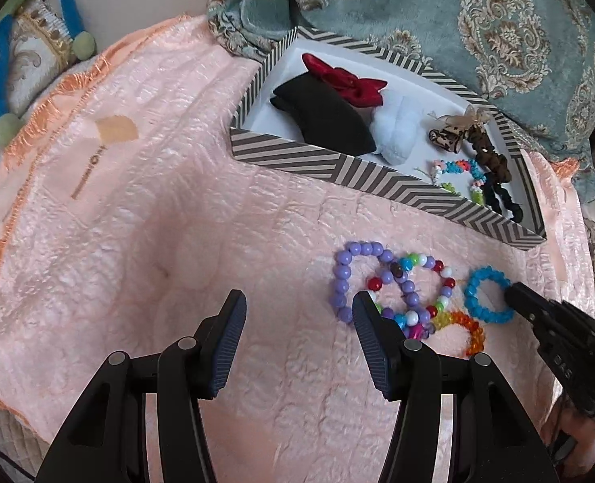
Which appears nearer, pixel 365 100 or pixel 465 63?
pixel 365 100

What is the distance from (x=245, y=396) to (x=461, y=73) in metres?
0.468

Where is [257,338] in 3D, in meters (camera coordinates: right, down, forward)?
(-0.023, 0.054, 0.131)

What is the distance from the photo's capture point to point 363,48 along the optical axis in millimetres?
246

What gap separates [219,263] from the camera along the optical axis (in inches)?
5.67

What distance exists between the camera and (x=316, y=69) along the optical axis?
0.558 feet

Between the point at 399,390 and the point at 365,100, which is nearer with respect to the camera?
the point at 399,390

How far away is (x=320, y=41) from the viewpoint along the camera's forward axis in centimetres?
24.8

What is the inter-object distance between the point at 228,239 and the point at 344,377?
0.361 feet

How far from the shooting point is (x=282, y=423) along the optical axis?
0.112 m

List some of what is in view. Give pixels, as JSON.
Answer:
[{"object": "purple bracelet", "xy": [344, 281]}]

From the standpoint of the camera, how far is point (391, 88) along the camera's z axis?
25.4 centimetres

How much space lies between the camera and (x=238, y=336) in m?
0.101

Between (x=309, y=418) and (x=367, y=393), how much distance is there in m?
0.038

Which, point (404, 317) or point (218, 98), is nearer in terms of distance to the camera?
point (404, 317)

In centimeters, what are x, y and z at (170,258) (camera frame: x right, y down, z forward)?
(-7.5, 1.0, 13.4)

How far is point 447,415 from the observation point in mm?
120

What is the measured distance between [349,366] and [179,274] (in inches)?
4.48
